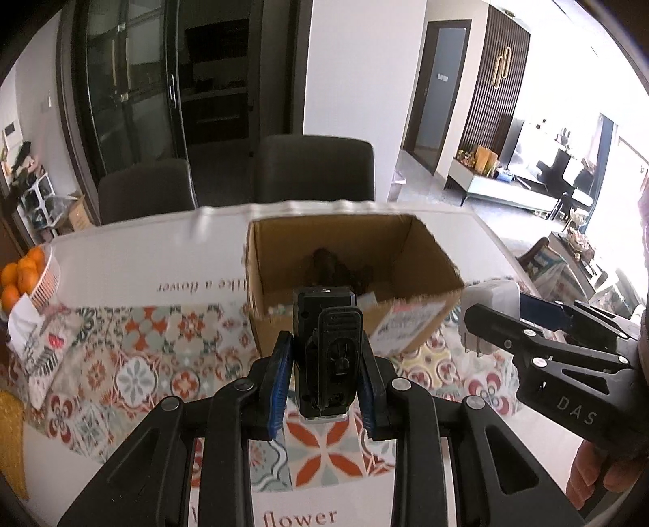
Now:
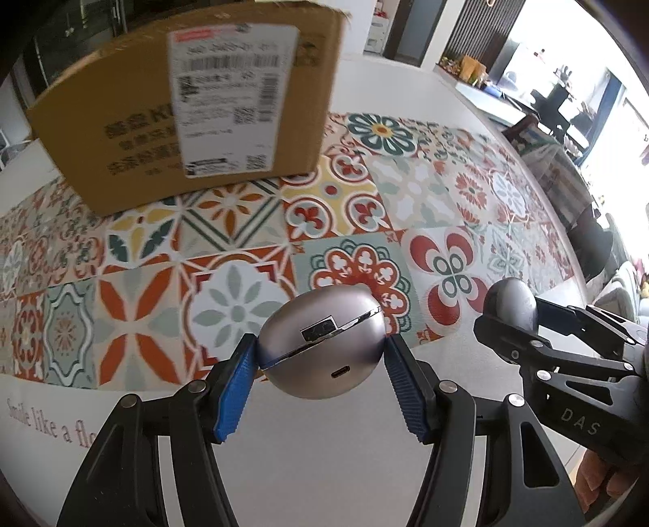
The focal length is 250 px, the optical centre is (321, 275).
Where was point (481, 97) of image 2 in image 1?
[495, 186]
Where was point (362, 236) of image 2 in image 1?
[446, 387]
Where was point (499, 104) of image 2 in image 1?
[511, 188]
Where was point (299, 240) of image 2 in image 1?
hidden
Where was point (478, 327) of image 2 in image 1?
moved
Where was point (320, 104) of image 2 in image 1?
[438, 326]
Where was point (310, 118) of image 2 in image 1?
[430, 331]
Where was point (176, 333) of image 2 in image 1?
[358, 450]
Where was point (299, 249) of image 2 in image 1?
hidden
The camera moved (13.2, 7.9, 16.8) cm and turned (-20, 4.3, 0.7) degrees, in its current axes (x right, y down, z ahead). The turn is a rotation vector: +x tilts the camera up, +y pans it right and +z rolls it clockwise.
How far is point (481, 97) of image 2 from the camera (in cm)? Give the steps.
Same point in image 1: (495, 186)
Lens distortion: too large to triangulate
Estimated depth ≈ 156.2 cm
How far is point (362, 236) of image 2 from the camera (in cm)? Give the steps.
Same point in image 1: (446, 387)
Lens distortion: too large to triangulate
Estimated depth ≈ 20.6 cm
